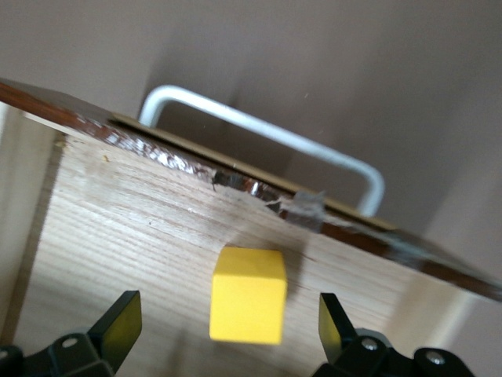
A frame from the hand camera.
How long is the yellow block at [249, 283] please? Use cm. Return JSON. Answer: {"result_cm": 6.7}
